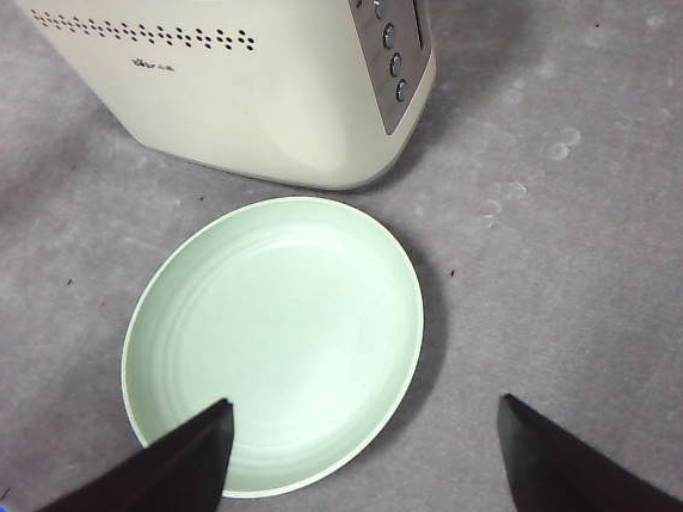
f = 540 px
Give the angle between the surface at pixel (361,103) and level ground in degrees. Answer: 89°
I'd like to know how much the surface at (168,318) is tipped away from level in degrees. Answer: 39°
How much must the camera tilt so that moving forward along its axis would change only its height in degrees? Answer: 34°
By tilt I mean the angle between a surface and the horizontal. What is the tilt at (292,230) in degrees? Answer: 39°
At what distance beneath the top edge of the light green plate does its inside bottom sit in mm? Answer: 23 mm
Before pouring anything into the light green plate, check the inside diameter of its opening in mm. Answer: 187 mm
